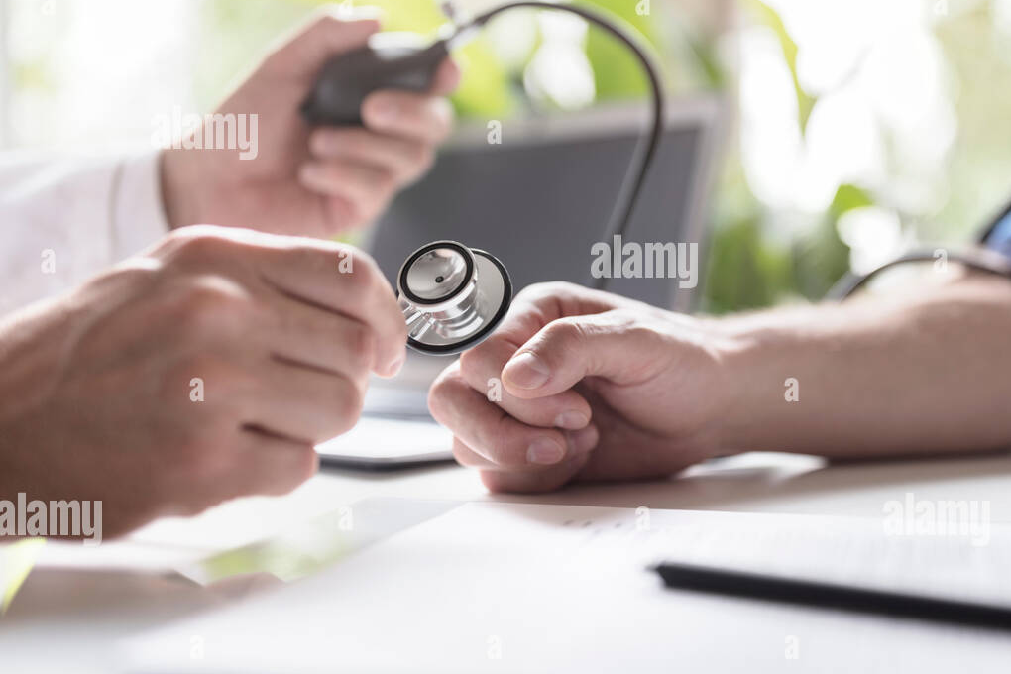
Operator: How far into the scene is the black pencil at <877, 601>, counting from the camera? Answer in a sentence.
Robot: Seen from the camera, the black pencil at <877, 601> lies at a depth of 43.0 centimetres.
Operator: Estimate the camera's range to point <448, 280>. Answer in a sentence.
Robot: The estimated depth of point <448, 280> from the camera is 49.8 centimetres.
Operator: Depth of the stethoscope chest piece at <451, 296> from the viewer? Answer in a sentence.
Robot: The camera sees the stethoscope chest piece at <451, 296> at a depth of 49.5 centimetres.
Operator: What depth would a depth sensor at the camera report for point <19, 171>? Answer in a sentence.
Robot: The depth of point <19, 171> is 75.0 centimetres.
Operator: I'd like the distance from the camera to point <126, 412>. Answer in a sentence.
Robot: Seen from the camera, point <126, 412> lies at a depth of 49.2 centimetres.
